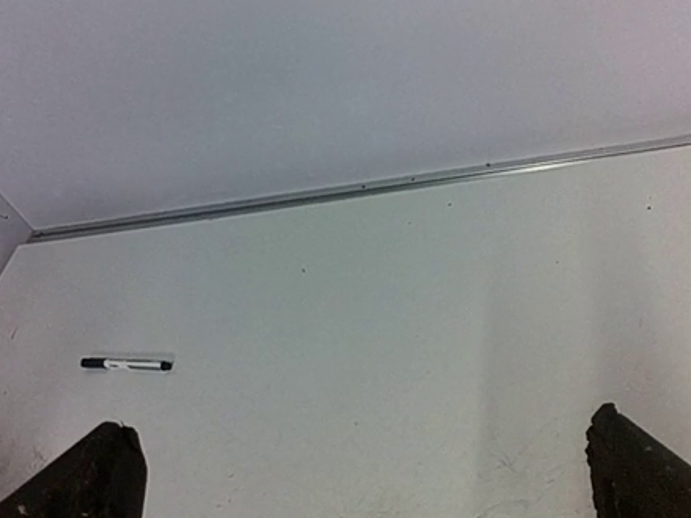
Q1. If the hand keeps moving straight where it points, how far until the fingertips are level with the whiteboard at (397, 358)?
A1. 28.1 cm

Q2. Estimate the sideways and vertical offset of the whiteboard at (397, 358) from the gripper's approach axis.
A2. 3.2 cm to the right, then 24.9 cm down

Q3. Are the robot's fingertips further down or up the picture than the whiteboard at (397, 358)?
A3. down

